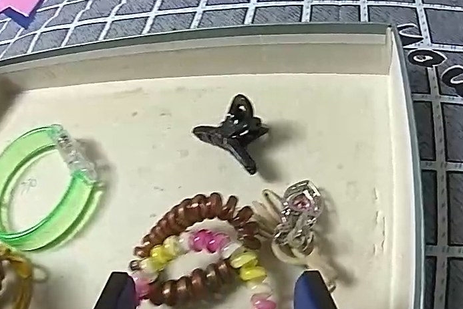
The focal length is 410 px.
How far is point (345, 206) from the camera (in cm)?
17.5
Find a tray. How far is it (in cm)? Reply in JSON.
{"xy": [329, 92], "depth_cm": 21.0}
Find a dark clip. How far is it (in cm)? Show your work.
Position in the image: (240, 126)
Endpoints: (225, 150), (253, 108)
Apparent size = sqrt((253 - 225)^2 + (150 - 108)^2) = 50 px
True size ≈ 2.5 cm
Distance = focal length * true size / apparent size = 410 * 2.5 / 50 = 20.5 cm
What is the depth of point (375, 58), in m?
0.198
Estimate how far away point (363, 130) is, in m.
0.193
